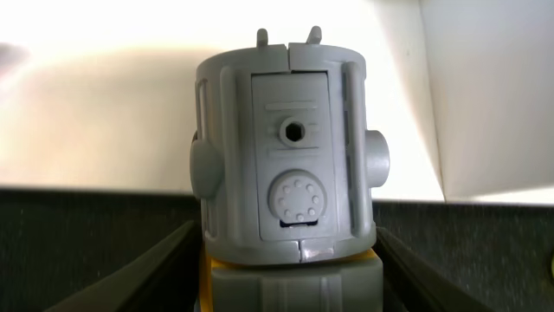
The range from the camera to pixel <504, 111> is 135 millimetres.
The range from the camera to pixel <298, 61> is 64 millimetres.
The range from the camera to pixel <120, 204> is 232 millimetres.
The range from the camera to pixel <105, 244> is 225 millimetres.
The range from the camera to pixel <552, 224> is 262 millimetres.
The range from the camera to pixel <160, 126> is 159 millimetres.
